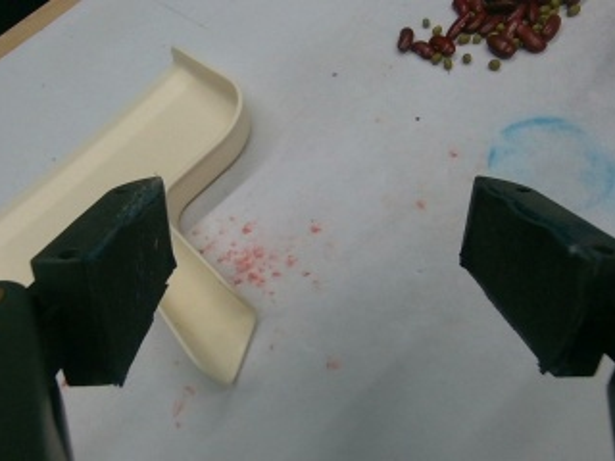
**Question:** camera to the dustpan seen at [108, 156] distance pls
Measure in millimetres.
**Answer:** 240 millimetres.

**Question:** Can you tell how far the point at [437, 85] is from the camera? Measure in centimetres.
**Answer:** 20.5 centimetres.

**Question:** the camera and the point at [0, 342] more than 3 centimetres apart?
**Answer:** Yes.

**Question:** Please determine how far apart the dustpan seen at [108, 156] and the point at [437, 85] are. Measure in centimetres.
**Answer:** 18.5 centimetres.

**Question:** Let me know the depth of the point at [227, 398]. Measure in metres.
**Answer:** 0.155 metres.

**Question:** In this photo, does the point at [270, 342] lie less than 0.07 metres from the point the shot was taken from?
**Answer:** No.

